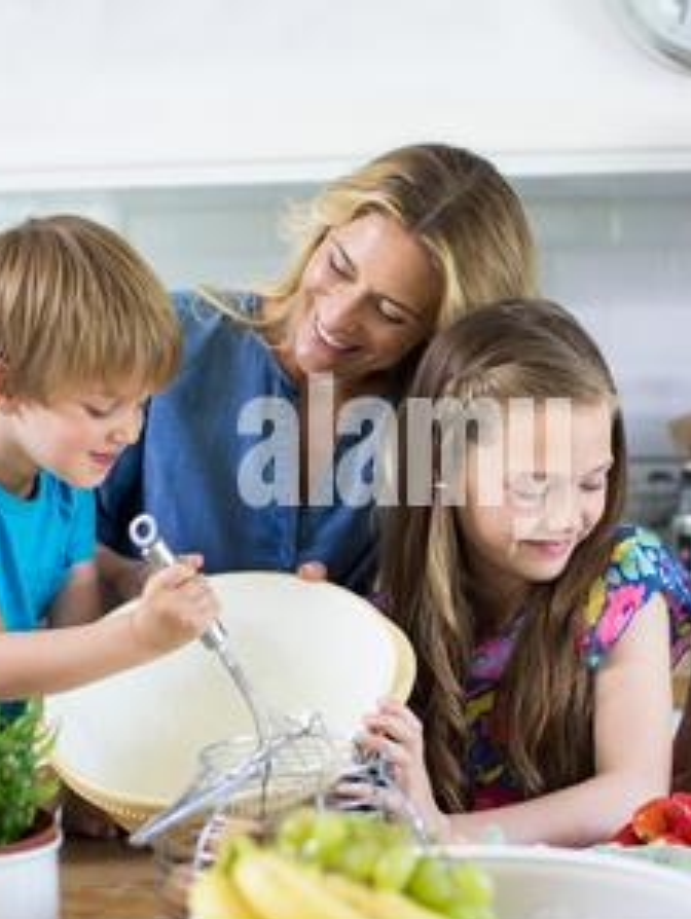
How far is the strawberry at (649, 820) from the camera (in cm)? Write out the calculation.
Edges: (651, 800), (651, 842)
Physical size ≈ 3.1 cm
Size in pixels = 842 - 800 = 42 px
Focal length ≈ 1740 px
Distance from the camera = focal length × physical size / size in pixels = 1740 × 3.1 / 42 = 128.4 cm
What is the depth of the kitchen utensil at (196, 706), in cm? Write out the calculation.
Edges: (56, 771), (398, 626)
Physical size ≈ 30.4 cm
Size in pixels = √((398 - 56)² + (771 - 626)²) = 371 px
Distance from the camera = focal length × physical size / size in pixels = 1740 × 30.4 / 371 = 142.6 cm
